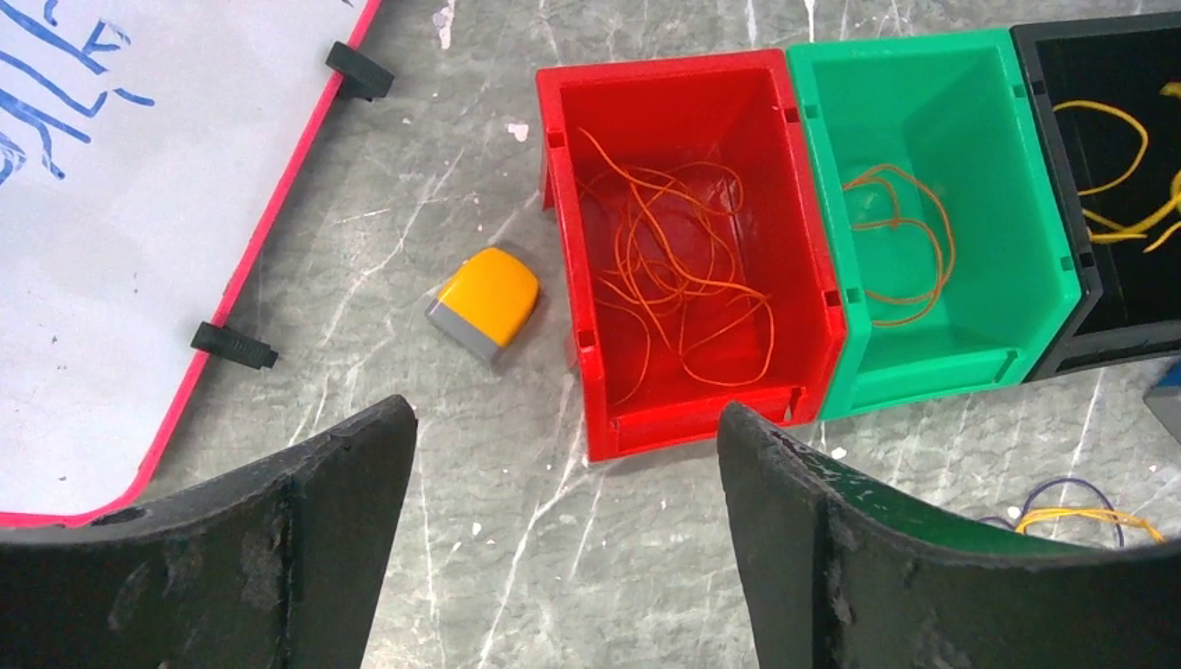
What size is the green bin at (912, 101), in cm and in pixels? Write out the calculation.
Actual span ≈ 18.1 cm
Edges: (921, 38), (954, 393)
Apparent span = √((954 - 921)² + (393 - 38)²) = 357 px
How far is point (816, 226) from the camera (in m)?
0.273
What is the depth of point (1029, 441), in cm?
35.5
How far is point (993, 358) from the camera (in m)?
0.310
